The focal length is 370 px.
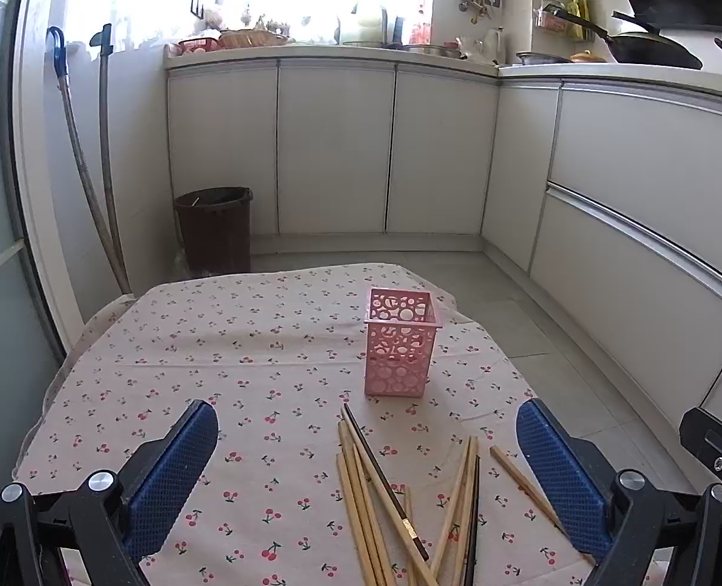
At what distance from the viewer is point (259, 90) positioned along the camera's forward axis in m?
1.083

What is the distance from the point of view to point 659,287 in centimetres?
59.7

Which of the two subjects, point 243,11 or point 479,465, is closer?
point 479,465

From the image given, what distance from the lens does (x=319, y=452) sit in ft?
1.097

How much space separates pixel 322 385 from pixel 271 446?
10.4cm

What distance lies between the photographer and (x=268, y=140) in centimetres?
117.4

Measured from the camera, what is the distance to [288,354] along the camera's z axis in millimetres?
472

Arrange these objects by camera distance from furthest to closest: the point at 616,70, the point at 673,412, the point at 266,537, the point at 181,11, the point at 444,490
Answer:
the point at 181,11 > the point at 616,70 > the point at 673,412 > the point at 444,490 > the point at 266,537

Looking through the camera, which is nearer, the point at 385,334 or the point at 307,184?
the point at 385,334

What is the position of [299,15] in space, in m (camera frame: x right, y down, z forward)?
(-0.309, -1.359, 1.419)

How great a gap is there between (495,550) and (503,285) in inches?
44.49

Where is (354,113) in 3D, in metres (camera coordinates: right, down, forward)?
(-0.025, -0.621, 1.173)

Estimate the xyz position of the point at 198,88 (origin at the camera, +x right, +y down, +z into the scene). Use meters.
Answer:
(-0.560, -0.703, 1.037)

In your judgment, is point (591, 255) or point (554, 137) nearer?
point (591, 255)

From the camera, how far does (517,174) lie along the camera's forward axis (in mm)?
1151

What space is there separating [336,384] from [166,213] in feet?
3.429

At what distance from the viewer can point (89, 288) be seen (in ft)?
2.178

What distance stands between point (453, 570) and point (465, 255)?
136.9 cm

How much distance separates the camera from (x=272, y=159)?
3.965 feet

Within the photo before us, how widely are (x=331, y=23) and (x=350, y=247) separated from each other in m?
1.147

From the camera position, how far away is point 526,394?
0.410 m

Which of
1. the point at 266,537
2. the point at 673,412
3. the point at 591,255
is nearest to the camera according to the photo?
the point at 266,537

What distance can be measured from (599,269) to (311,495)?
0.858m
